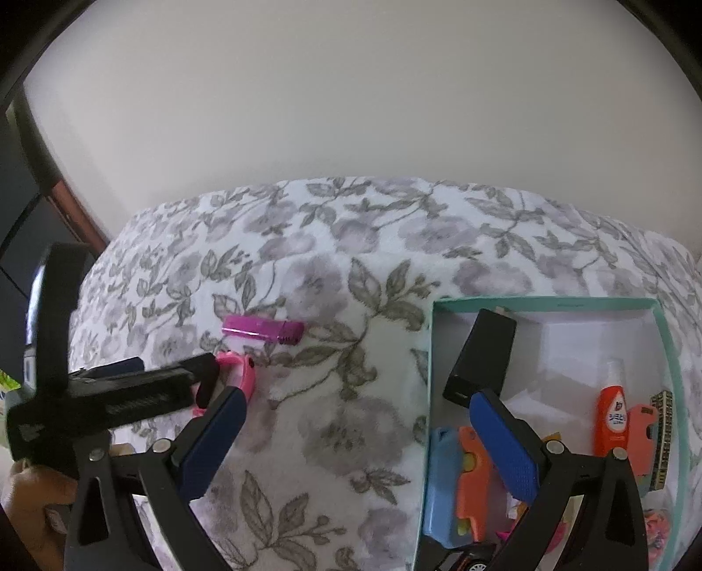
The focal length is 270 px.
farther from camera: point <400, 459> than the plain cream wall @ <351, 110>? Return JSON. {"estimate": false}
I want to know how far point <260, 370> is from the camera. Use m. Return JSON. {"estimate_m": 0.203}
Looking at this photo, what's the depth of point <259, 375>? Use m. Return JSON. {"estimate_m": 0.200}
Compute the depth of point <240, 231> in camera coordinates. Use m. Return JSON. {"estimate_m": 0.320}
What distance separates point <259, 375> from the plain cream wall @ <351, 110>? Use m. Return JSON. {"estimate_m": 0.325}
